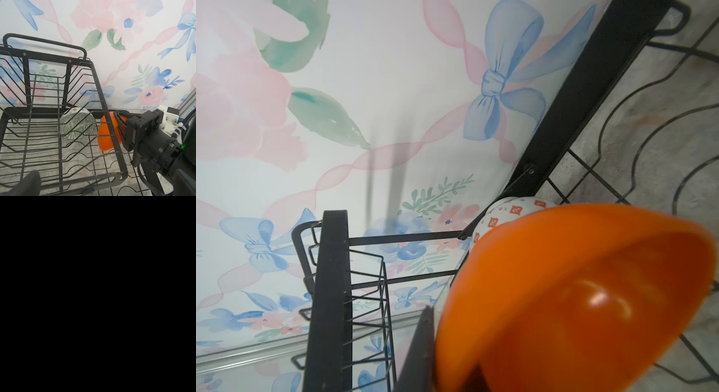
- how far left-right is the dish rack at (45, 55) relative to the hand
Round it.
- 0.13 metres to the left
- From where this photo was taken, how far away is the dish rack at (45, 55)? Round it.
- 0.31 metres
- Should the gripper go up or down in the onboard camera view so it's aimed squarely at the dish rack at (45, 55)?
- Up
